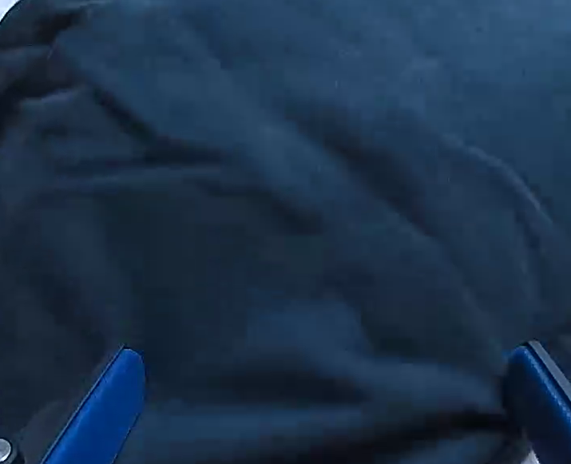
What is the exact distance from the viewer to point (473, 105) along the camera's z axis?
14.9 cm

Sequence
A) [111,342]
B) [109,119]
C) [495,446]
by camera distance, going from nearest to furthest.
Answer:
[495,446], [111,342], [109,119]

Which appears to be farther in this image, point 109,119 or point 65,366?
point 109,119

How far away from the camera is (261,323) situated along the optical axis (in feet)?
0.420

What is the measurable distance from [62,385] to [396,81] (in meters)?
0.142

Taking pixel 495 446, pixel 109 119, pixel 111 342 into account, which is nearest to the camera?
pixel 495 446

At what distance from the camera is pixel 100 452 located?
0.300 feet

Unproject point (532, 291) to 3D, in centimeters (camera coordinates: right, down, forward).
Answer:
(7.0, 1.7, 12.6)

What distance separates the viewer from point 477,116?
146 millimetres

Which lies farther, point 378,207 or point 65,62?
point 65,62

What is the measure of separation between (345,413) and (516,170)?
0.088 metres

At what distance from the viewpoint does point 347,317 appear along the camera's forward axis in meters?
0.127

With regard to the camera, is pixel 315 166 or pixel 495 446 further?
pixel 315 166

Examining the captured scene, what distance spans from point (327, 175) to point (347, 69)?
42 millimetres

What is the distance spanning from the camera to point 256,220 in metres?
0.140

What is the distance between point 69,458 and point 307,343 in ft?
0.217

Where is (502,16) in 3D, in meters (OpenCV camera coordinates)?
(0.085, -0.085, 0.167)

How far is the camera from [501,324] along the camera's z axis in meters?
0.123

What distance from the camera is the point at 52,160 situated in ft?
0.519

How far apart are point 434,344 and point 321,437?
3.8 centimetres

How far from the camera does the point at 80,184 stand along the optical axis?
15.2 centimetres

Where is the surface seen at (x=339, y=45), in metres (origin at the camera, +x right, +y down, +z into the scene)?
(0.018, -0.066, 0.164)

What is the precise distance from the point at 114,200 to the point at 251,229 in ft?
0.150
